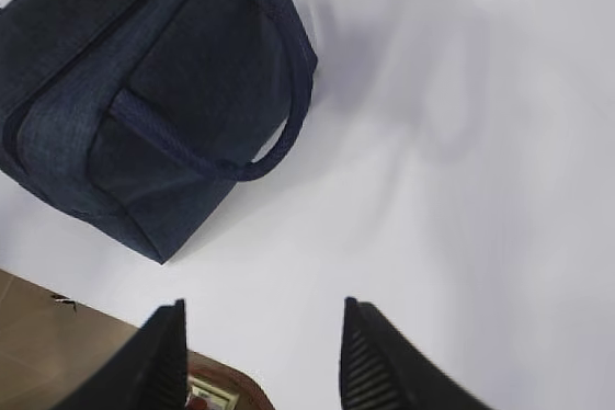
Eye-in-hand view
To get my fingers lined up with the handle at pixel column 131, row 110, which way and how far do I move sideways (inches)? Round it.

left by 3 in

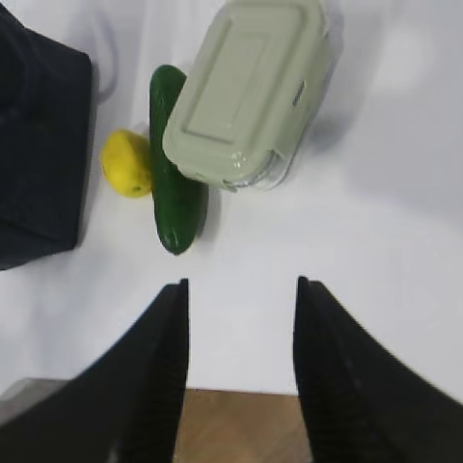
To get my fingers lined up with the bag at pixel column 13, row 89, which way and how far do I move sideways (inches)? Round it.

left by 7 in

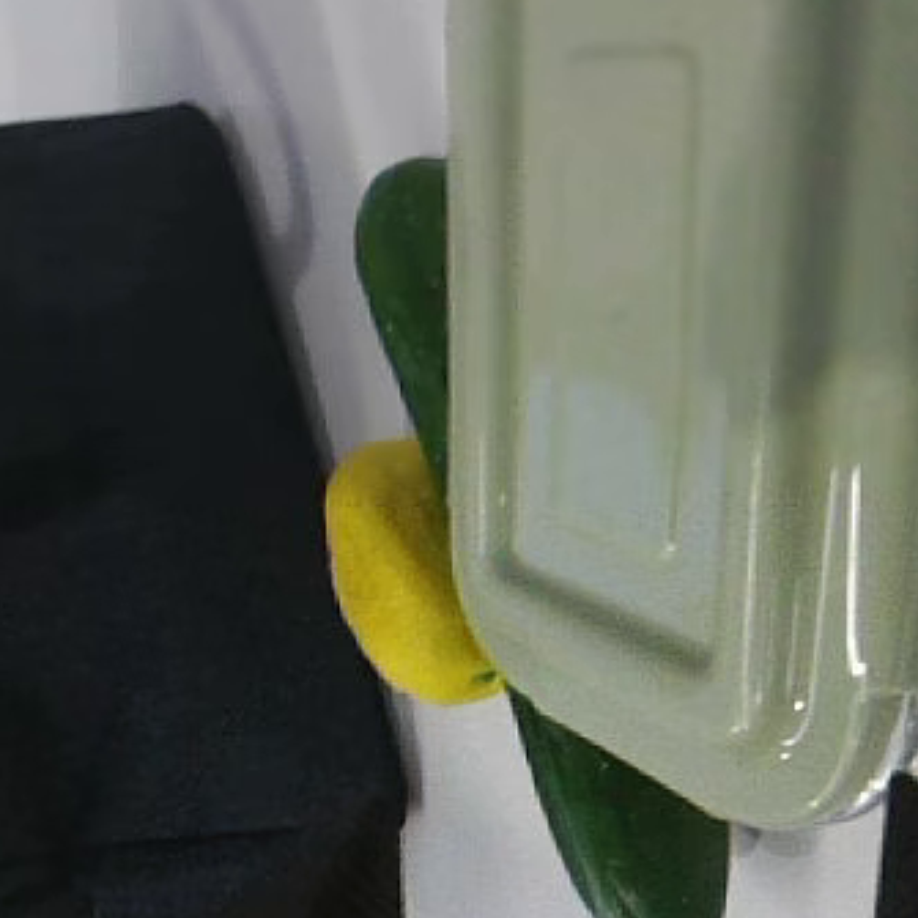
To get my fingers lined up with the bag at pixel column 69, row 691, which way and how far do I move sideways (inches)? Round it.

left by 6 in

